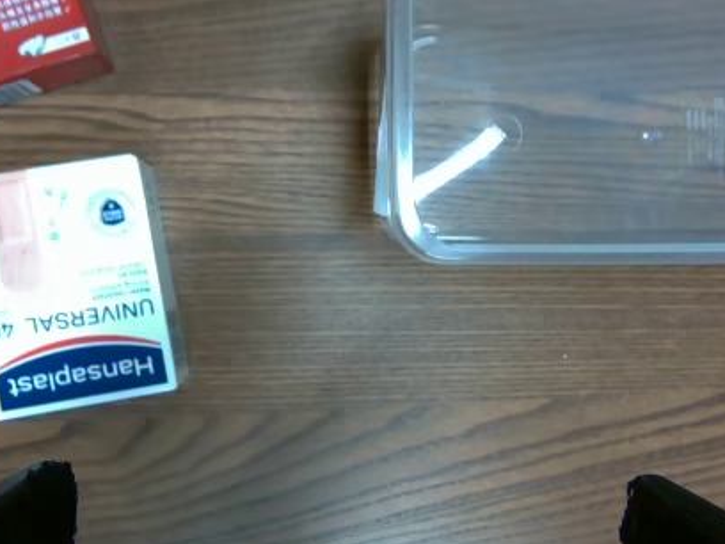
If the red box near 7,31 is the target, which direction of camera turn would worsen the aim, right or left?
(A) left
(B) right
B
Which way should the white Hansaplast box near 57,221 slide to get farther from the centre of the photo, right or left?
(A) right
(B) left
B
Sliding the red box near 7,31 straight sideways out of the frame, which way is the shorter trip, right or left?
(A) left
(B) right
A
